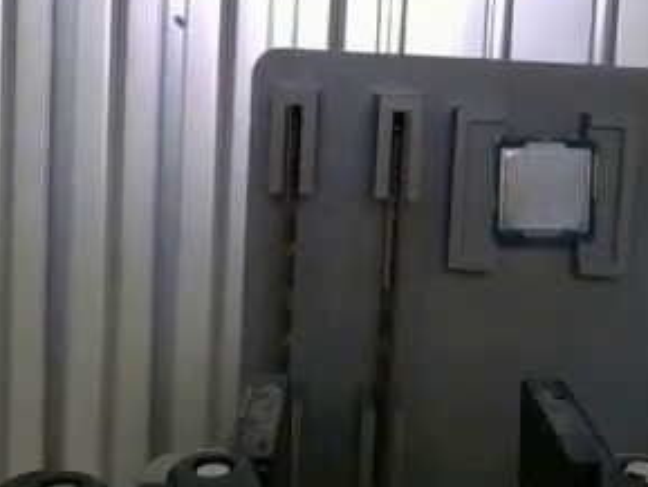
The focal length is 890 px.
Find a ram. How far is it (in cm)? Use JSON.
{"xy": [391, 218], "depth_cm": 31.6}
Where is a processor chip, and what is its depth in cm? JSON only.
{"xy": [543, 189], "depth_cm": 31.1}
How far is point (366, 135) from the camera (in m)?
0.317
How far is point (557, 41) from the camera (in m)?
0.325
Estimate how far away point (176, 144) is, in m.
0.327
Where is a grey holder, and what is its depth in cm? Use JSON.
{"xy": [644, 106], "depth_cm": 32.1}
